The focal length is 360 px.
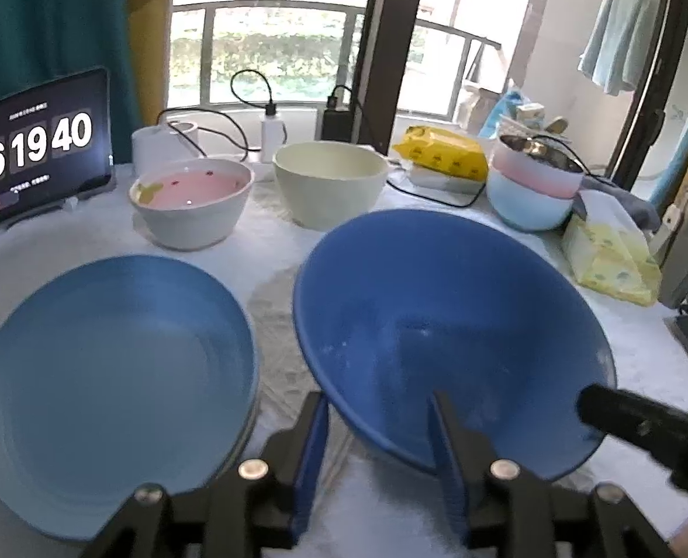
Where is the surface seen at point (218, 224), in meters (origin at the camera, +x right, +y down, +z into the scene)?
(-0.109, -0.049, 0.298)

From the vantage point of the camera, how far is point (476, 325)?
0.706 ft

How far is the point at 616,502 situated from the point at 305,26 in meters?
2.117

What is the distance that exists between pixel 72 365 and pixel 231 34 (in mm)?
1940

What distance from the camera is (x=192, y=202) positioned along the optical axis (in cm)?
35.1

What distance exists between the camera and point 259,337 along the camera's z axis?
244mm

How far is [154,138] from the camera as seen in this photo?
383 millimetres

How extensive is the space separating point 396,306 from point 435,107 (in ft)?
7.657

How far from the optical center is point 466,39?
1.817 metres

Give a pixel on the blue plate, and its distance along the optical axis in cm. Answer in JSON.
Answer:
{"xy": [109, 387], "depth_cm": 18.6}

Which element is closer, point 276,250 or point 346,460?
point 346,460

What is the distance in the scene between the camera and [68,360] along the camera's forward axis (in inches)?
7.53

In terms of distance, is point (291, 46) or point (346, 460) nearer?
point (346, 460)

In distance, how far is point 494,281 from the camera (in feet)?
0.699

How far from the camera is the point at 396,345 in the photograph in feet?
0.669

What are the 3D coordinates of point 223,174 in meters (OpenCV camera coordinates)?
(-0.129, -0.112, 0.355)

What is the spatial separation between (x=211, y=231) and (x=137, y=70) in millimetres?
301

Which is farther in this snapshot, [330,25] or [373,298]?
[330,25]
